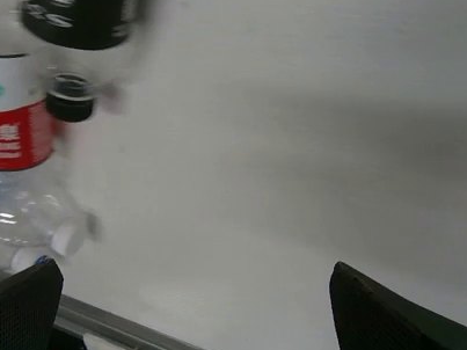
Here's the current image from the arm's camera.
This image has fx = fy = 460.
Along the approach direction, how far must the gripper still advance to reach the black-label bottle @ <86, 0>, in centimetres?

~14.0cm

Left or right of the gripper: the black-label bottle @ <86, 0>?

left

